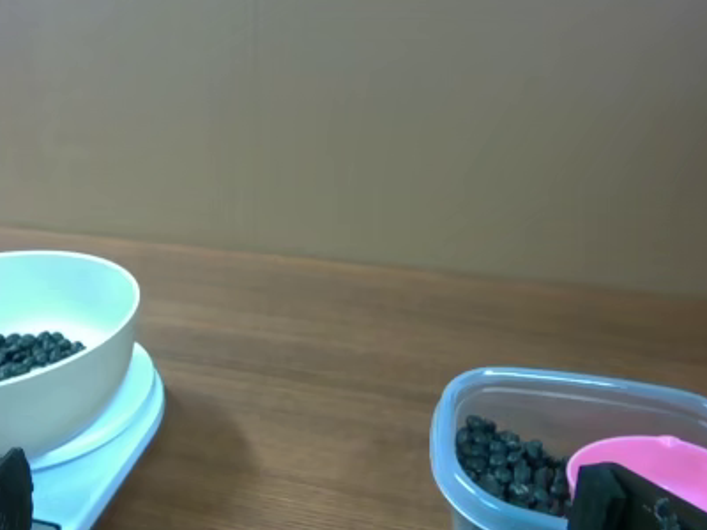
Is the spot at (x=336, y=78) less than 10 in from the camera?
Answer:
No
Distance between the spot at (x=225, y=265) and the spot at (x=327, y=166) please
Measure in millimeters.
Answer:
154 mm
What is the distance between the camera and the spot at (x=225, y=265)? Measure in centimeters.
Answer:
61.7 cm
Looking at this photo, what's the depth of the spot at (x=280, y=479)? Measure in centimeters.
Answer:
34.2 cm
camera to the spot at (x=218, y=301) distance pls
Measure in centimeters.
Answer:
54.4 cm
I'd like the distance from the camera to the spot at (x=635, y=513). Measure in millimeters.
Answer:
82 mm
